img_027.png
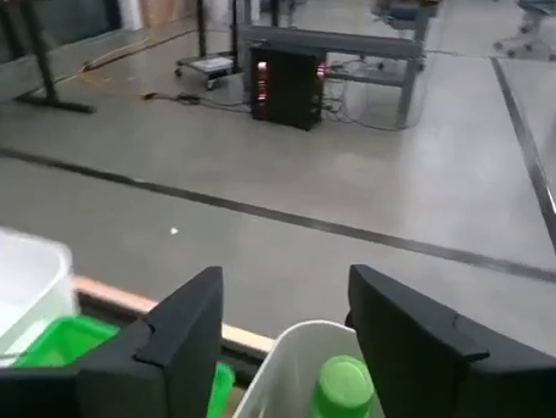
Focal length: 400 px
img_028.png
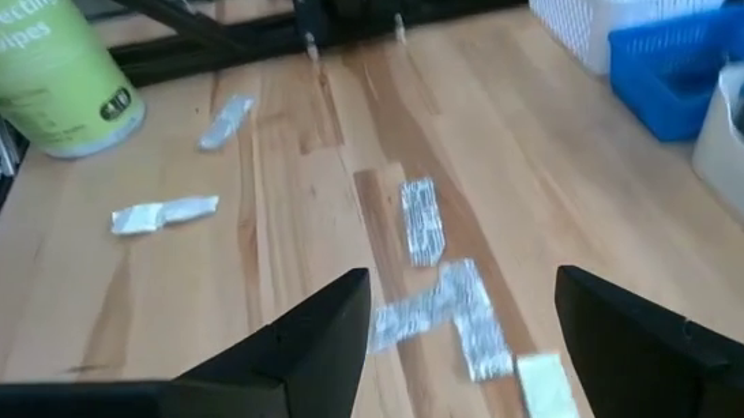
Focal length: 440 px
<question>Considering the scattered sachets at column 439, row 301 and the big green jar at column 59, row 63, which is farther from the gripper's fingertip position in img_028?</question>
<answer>the big green jar</answer>
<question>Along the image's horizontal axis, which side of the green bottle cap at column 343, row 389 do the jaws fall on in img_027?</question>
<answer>left</answer>
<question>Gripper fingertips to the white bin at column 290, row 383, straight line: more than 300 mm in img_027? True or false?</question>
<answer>false</answer>
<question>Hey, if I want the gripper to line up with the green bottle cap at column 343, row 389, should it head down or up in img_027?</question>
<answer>down</answer>
